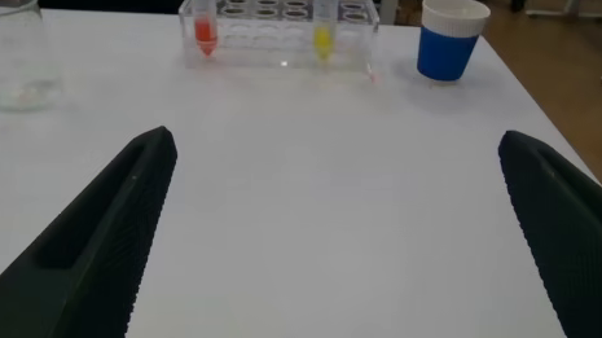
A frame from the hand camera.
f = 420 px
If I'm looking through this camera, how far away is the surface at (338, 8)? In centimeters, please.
53.1 cm
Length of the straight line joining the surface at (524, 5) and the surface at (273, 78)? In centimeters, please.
300.9 cm
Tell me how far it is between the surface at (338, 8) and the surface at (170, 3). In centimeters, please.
68.8 cm
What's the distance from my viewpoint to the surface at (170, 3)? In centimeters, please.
106.2 cm
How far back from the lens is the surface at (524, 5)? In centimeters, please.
286.5 cm
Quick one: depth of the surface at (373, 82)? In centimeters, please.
52.9 cm
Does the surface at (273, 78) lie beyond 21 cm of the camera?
Yes
